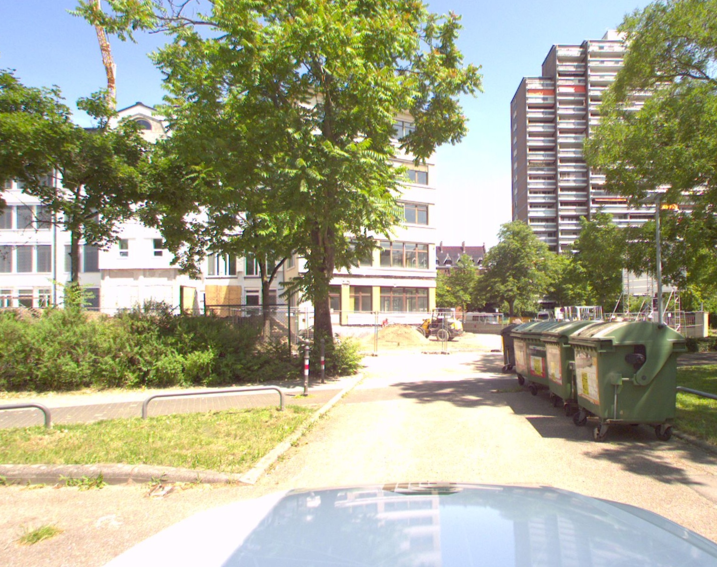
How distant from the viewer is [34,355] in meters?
10.1

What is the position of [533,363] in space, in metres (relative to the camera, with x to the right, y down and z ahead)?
(3.45, 1.55, 8.45)

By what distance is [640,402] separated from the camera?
196 inches

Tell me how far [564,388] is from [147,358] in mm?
8663

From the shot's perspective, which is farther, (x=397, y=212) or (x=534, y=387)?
(x=397, y=212)

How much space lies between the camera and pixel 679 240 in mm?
15234

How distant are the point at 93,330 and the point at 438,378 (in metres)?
8.26

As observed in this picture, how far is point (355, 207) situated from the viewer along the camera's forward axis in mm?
9653

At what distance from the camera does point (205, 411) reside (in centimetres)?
771

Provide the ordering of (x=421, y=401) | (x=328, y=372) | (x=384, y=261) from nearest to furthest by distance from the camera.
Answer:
(x=421, y=401)
(x=328, y=372)
(x=384, y=261)

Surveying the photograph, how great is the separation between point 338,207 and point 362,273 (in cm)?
3029

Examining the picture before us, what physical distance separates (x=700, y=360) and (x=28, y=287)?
54.9m

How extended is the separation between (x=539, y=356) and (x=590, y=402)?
285 cm

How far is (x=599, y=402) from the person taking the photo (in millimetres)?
5104

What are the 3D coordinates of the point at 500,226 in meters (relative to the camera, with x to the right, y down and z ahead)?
(16.60, -6.53, 50.96)

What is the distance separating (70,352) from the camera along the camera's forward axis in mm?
10677

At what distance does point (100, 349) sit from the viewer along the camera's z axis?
10760mm

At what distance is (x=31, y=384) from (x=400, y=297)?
110 ft

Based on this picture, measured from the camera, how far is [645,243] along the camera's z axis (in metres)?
16.0

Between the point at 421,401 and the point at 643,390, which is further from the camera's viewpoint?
the point at 421,401

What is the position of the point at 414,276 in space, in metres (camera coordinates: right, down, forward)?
(5.46, -0.68, 42.59)

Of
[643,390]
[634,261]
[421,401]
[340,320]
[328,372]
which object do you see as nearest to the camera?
[643,390]

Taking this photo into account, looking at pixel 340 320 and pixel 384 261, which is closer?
pixel 340 320
